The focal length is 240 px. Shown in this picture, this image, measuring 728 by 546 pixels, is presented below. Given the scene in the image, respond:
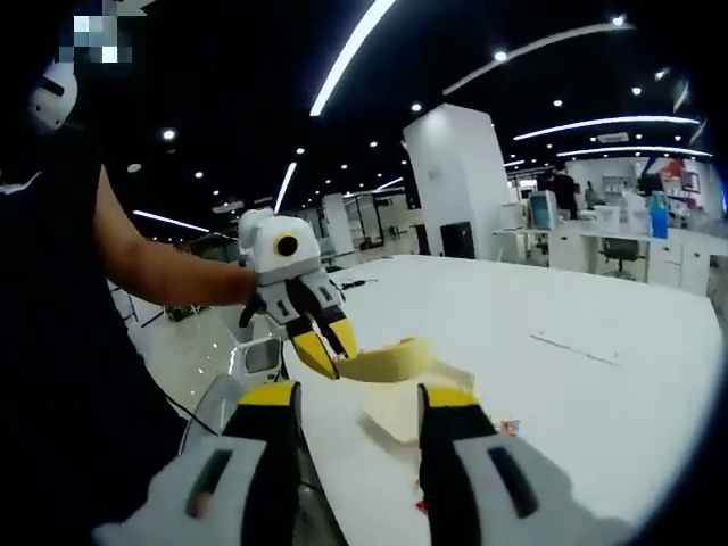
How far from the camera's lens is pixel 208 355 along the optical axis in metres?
2.66

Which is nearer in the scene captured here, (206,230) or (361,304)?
(361,304)

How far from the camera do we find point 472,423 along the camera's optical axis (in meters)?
0.07

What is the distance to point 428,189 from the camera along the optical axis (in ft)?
10.80

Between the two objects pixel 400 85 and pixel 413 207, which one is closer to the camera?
pixel 400 85

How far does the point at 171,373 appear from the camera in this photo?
86.77 inches

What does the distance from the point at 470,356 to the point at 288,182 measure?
18.051 feet

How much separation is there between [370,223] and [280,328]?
529.1 centimetres

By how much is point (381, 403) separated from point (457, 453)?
1.370ft

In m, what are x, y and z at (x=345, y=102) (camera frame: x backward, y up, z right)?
(-2.567, 2.350, -0.185)

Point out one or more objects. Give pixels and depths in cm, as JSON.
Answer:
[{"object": "cream container", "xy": [402, 411], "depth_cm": 39.5}]

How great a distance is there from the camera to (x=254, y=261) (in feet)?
0.78

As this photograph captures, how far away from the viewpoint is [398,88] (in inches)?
91.11

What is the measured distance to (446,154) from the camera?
2751 mm

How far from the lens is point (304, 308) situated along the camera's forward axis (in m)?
0.28

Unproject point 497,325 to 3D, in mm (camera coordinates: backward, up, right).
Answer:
(-598, -136, 399)

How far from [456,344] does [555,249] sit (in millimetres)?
2109

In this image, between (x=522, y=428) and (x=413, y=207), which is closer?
(x=522, y=428)
